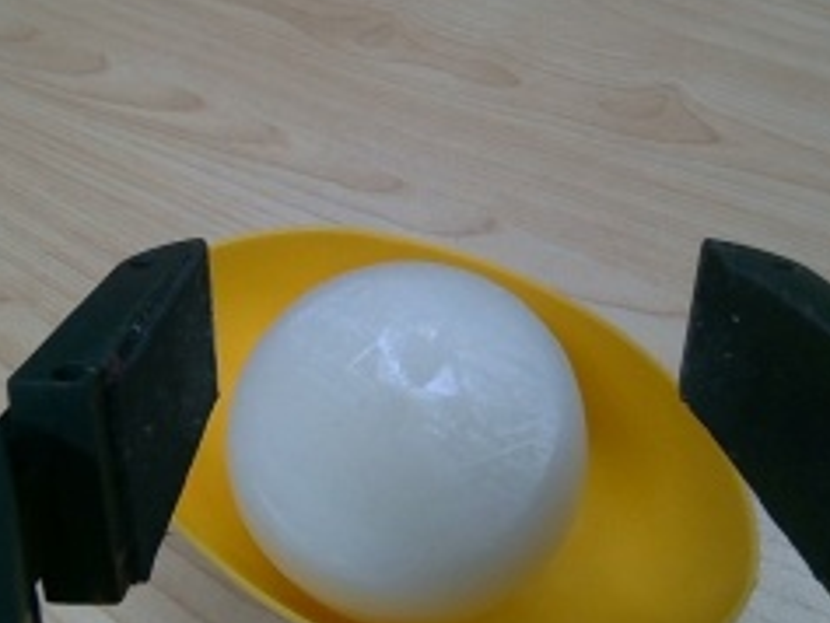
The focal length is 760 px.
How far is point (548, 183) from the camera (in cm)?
23.7
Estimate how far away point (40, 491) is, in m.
0.071
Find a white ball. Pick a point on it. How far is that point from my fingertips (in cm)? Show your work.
Where the fingertips would meet: at (447, 310), depth ≈ 11.2 cm
White ball: at (407, 414), depth ≈ 12.9 cm
Forward = object depth - fingertip depth = 12.9 - 11.2 = 1.7 cm
Right of the fingertips ≈ -0.5 cm
Down from the fingertips ≈ 1.9 cm
Total distance = √(forward² + right² + down²) = √(1.7² + (-0.5)² + 1.9²) = 2.6 cm
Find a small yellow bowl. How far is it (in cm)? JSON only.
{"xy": [628, 603], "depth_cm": 13.2}
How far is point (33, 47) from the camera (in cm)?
30.4
